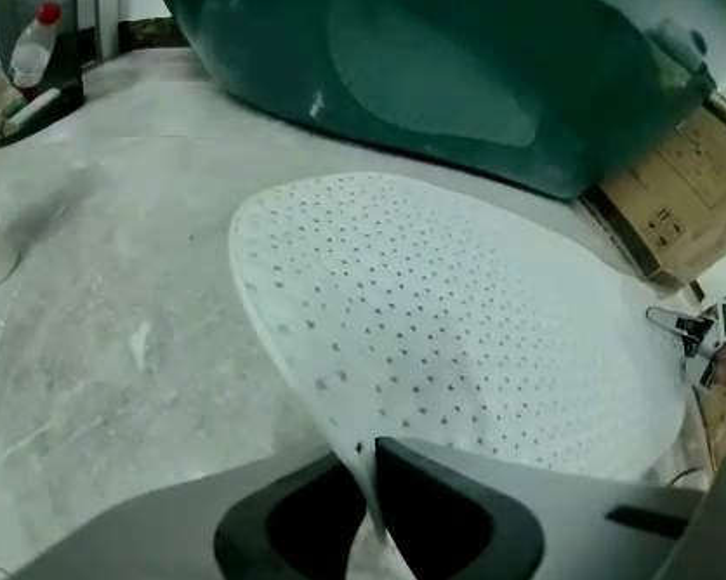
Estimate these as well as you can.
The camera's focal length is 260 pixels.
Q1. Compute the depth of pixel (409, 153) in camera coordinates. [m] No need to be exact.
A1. about 0.37 m

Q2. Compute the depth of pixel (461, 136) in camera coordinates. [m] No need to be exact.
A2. about 0.34 m

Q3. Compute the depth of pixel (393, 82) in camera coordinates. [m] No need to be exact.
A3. about 0.26 m

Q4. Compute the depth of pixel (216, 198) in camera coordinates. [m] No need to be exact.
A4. about 0.22 m

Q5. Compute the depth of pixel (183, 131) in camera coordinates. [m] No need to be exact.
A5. about 0.26 m

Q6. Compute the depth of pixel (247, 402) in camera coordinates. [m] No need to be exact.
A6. about 0.13 m

